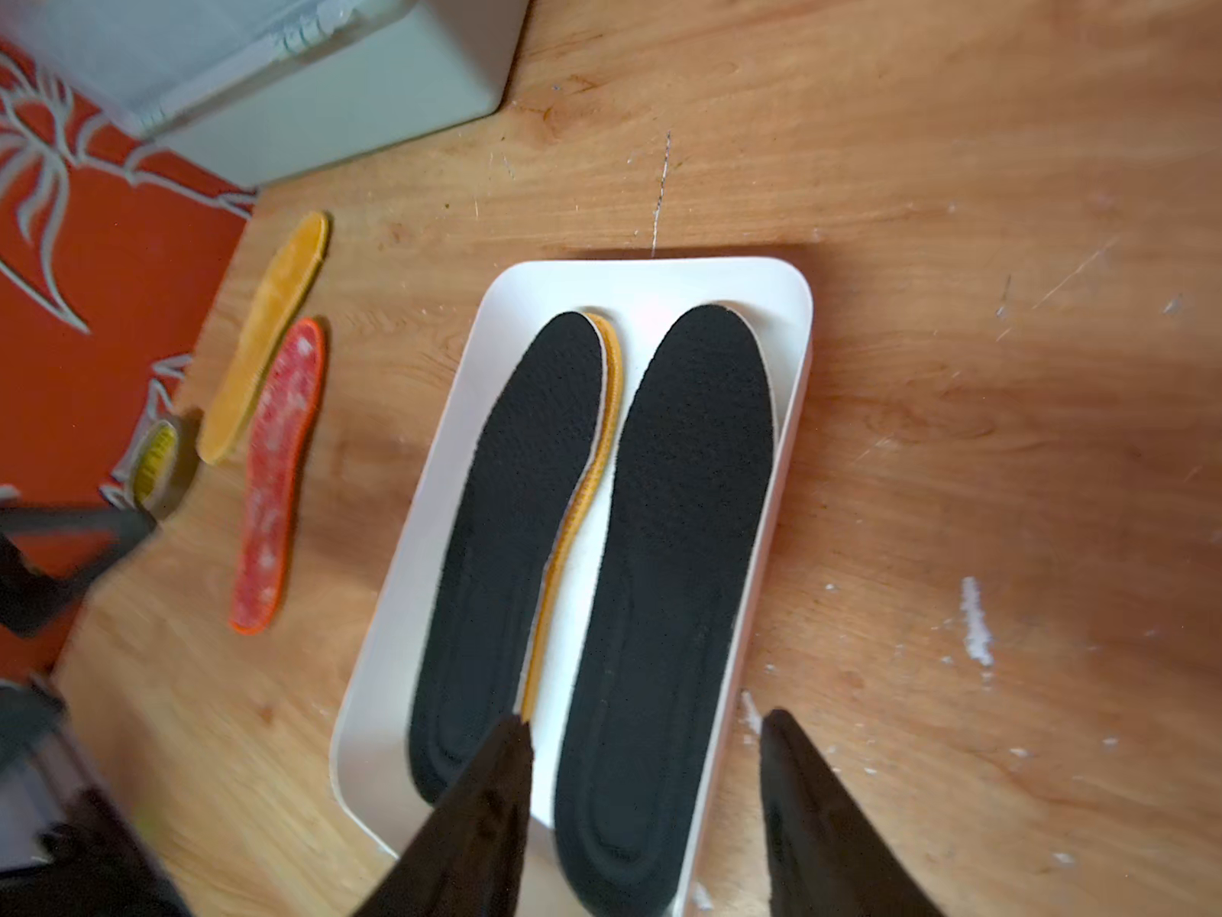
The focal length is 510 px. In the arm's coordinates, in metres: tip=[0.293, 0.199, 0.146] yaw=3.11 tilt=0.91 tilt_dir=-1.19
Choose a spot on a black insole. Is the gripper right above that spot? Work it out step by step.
Black insole: at (696, 450)
Going straight down, the gripper lands at: (795, 691)
Error right in the picture ≈ -0.031 m
Error up in the picture ≈ 0.093 m
Picture right, in the arm's axes = (cos(yaw), sin(yaw)) = (cos(3.11), sin(3.11)) = (-1.000, 0.032)
Picture up, in the arm's axes = (-sin(yaw), cos(yaw)) = (-0.032, -1.000)
Move = error right * picture right + error up * picture up = -0.031 * (-1.000, 0.032) + 0.093 * (-0.032, -1.000) = (0.028, -0.094) m
Goal = tip + move = (0.293, 0.199) + (0.028, -0.094) = (0.321, 0.105) m
Length of the move = sqrt(0.028^2 + (-0.094)^2) = 0.098 m
Lined up (within 0.02 m)? 0.098 >= 0.02, so no
